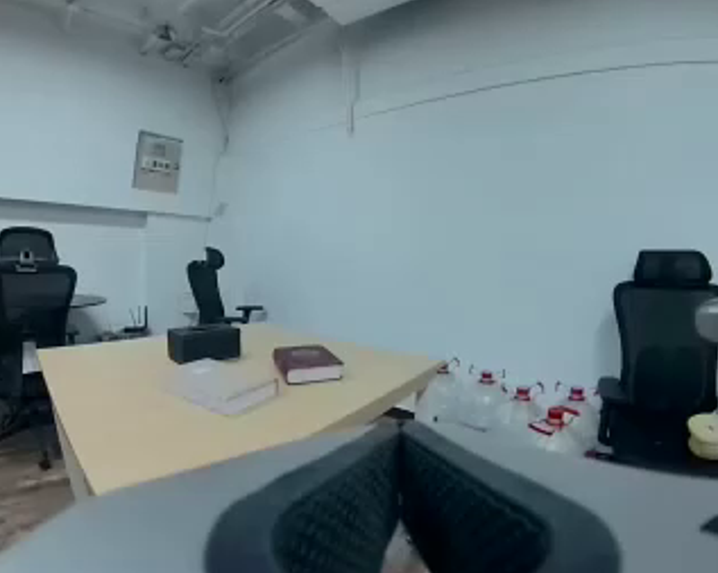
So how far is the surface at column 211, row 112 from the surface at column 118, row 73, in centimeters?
101.2 centimeters.
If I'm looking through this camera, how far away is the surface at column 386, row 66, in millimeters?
2146 millimeters.
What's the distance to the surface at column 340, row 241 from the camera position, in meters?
2.436 meters.
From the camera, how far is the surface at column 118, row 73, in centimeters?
240.2 centimeters.
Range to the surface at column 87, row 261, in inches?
100.9 inches.
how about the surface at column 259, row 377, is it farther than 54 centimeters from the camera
Yes.
